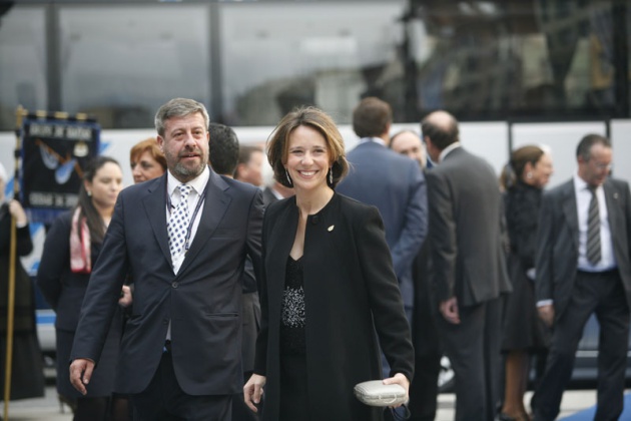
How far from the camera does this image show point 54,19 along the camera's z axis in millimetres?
21052

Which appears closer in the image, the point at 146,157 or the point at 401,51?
the point at 146,157

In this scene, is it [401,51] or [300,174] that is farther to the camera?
[401,51]

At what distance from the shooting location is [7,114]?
831 inches

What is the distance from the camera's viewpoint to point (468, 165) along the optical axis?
12567 mm

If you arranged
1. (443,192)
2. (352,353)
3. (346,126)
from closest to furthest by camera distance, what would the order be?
(352,353) < (443,192) < (346,126)

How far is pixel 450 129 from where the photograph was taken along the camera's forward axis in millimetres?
12834

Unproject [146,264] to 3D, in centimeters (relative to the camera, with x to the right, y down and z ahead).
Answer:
(-69, 22, 796)

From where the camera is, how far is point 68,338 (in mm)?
10995

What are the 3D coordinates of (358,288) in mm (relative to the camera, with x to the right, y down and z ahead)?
(155, 282, 7089)

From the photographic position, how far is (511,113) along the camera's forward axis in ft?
69.0

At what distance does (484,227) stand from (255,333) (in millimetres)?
3204

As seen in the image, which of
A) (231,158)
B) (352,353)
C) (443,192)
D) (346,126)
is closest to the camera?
(352,353)

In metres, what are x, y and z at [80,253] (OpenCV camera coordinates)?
(-1.32, 0.24, 11.00)

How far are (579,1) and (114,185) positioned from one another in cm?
1080

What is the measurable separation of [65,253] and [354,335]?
441 cm

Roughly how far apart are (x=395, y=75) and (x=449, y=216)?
8937 millimetres

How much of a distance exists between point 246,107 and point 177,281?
43.7ft

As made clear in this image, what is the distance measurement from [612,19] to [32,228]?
262 inches

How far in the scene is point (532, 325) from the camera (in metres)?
15.5

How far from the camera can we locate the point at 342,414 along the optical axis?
22.7 ft

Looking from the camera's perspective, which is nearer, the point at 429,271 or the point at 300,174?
the point at 300,174

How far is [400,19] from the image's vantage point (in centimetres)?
2117
